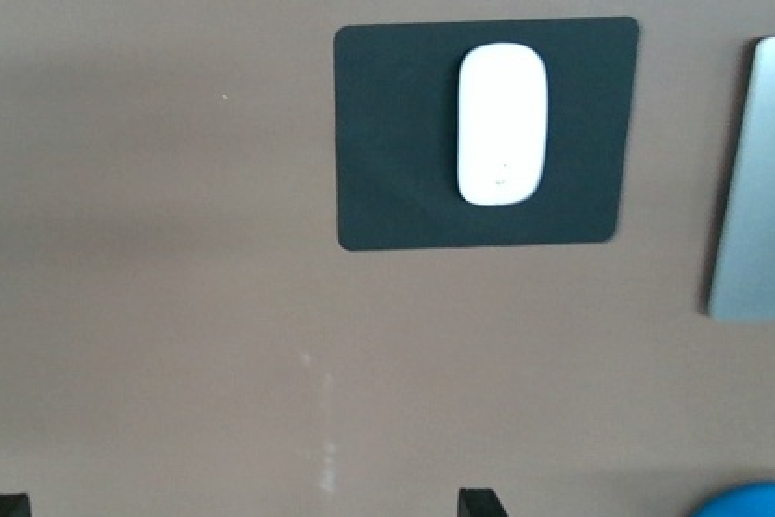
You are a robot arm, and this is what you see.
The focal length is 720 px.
In this image, the depth of the mouse located at <504, 75> is roughly 48.3 centimeters.
In reality, the mouse located at <504, 75> is 6.2 centimeters wide.
The length of the mouse located at <504, 75> is about 11.2 centimeters.
